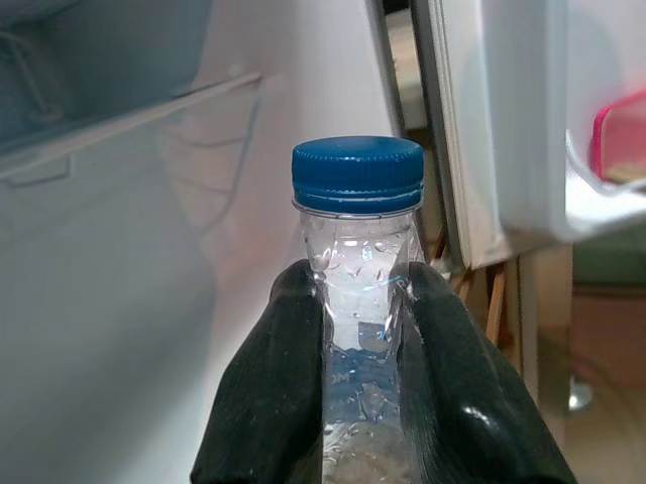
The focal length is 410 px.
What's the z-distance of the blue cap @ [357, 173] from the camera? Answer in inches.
It's about 3.0in away.
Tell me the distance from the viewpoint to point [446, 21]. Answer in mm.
Estimated at 277mm.
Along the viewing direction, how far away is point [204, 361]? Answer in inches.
About 12.9in.
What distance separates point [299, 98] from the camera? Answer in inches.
Depth: 13.8in.
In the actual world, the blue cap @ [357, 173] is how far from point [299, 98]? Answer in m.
Roughly 0.297m in a straight line.
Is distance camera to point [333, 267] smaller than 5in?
Yes
